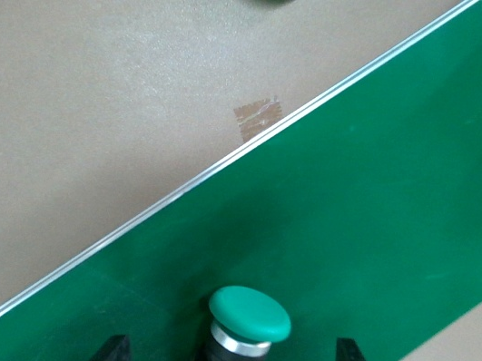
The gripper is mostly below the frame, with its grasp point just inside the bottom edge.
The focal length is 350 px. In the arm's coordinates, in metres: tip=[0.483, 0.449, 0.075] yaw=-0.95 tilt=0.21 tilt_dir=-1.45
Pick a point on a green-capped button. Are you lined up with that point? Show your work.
Green-capped button: at (251, 315)
Where the gripper would land: (236, 347)
Gap right in the picture ≈ 0.006 m
Gap up in the picture ≈ 0.020 m
Picture right, in the arm's axes = (cos(yaw), sin(yaw)) = (cos(-0.95), sin(-0.95)) = (0.582, -0.813)
Picture up, in the arm's axes = (-sin(yaw), cos(yaw)) = (0.813, 0.582)
Move = gap right × picture right + gap up × picture up = 0.006 × (0.582, -0.813) + 0.020 × (0.813, 0.582) = (0.020, 0.007) m
New position = tip + move = (0.483, 0.449) + (0.020, 0.007) = (0.503, 0.456) m
Length of the move = √(0.020² + 0.007²) = 0.021 m
Lined up (within 0.02 m)? 0.021 ≥ 0.02, so no
